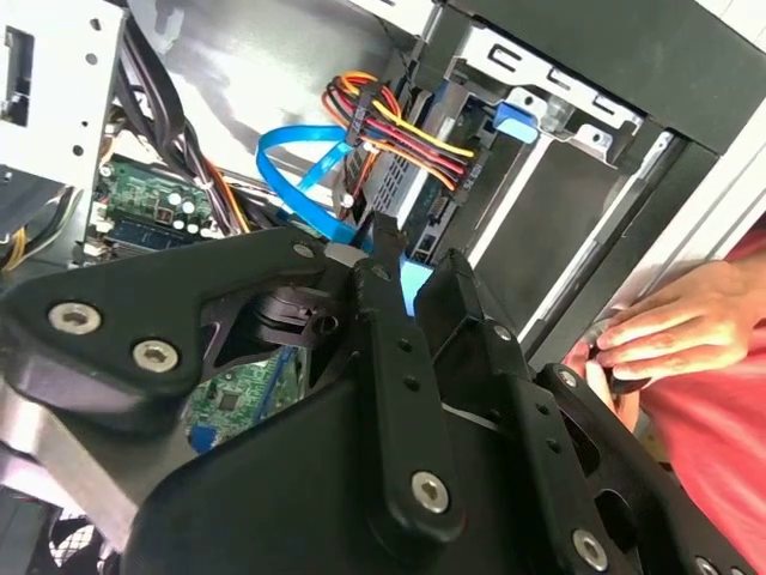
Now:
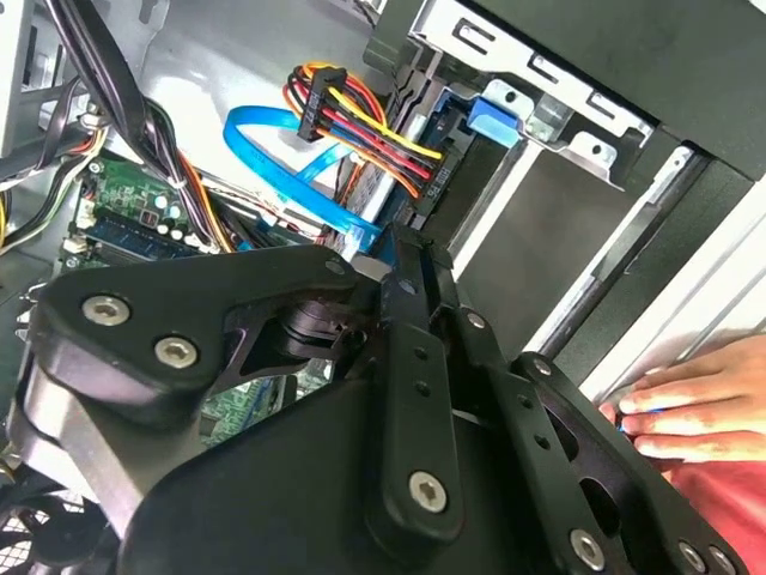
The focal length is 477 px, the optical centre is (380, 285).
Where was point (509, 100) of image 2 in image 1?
[527, 103]
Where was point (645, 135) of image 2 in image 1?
[637, 126]
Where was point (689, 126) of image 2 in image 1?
[672, 117]
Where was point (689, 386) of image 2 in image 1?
[653, 316]
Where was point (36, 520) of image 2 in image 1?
hidden
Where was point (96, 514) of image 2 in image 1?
hidden
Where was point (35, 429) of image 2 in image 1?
on the gripper
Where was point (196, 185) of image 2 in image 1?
[222, 183]
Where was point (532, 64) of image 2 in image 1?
[550, 76]
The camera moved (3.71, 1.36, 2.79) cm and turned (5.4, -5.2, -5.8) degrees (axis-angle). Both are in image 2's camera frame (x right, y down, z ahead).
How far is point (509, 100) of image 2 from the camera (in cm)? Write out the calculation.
Match in image 1: (527, 103)
Lens distortion: small
Corrected for the turn = (527, 103) rotated by (-5.4, 5.2, 5.8) degrees = (586, 165)
Parallax in x = 586 - 509 = 77 px
Pixels from centre = 586 - 380 = 206 px
Depth = (focal length * move right - pixels from centre * move ahead) / parallax = (477 * 3.71 - 206 * 2.79) / 77 = (1769.67 - 574.74) / 77 = 1194.93 / 77 = 15.5 cm
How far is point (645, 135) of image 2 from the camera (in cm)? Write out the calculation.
Match in image 1: (637, 126)
Lens distortion: small
Corrected for the turn = (637, 126) rotated by (-5.4, 5.2, 5.8) degrees = (702, 197)
Parallax in y = 197 - 135 = 62 px
Pixels from centre = 197 - 285 = -88 px
Depth = (focal length * move down - pixels from centre * move ahead) / parallax = (477 * 1.36 - (-88) * 2.79) / 62 = (648.72 - (-245.52)) / 62 = 894.24 / 62 = 14.4 cm
